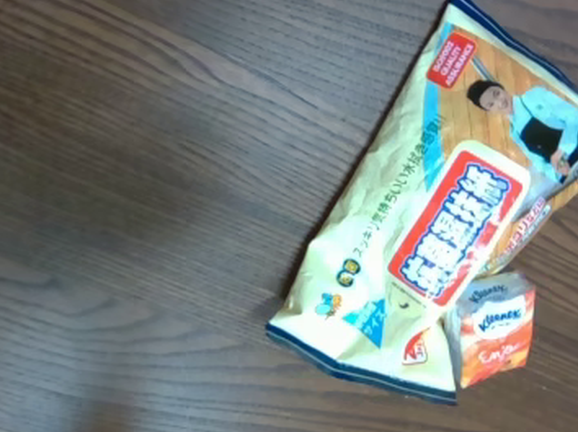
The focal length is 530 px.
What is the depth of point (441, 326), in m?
0.357
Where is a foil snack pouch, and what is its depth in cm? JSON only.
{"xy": [493, 142], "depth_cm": 32.2}
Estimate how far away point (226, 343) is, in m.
0.364
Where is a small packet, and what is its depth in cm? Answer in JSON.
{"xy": [490, 315], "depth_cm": 34.2}
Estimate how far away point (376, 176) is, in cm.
32.8
